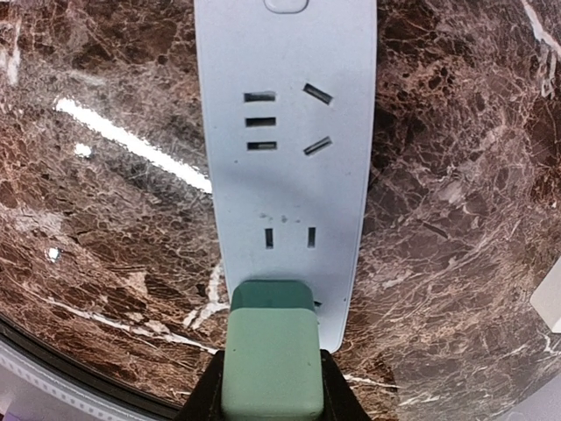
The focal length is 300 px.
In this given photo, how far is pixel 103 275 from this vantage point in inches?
5.31

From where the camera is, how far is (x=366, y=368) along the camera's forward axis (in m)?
0.175

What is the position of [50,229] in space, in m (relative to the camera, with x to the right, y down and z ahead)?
(-0.110, 0.009, 0.122)

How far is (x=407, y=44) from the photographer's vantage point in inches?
3.33

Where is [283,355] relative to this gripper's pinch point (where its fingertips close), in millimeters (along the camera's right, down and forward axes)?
(3, -14, -20)

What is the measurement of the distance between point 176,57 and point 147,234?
0.241ft

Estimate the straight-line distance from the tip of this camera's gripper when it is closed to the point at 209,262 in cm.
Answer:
5.4

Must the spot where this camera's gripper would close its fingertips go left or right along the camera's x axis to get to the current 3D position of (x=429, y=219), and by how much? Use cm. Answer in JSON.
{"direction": "right", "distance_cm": 6.8}

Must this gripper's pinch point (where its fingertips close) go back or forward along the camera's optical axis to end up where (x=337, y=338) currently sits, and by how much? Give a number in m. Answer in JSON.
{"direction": "forward", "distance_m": 0.019}

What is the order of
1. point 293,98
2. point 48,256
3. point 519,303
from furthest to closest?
point 519,303 > point 48,256 > point 293,98

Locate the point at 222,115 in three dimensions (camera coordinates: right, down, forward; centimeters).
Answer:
(-1.2, -2.3, 7.1)

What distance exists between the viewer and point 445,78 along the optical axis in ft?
0.293

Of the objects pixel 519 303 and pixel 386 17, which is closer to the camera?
pixel 386 17

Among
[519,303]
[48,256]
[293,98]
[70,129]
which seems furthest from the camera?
[519,303]

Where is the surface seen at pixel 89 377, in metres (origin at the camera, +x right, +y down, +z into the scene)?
(-0.154, 0.140, 0.195)

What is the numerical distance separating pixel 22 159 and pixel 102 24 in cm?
7.3

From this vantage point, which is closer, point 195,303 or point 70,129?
point 70,129

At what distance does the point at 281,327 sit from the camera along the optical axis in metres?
0.080

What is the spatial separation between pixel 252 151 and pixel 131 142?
5.5 centimetres

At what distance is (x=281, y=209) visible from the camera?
8.3 centimetres

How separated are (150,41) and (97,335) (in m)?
0.174

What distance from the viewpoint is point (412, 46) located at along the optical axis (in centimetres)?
8.5

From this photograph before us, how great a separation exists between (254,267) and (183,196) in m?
0.042

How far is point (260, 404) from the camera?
61 millimetres

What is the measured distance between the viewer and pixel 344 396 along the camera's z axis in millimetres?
65

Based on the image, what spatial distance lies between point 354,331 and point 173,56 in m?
0.157

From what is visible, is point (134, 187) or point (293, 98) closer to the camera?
point (293, 98)
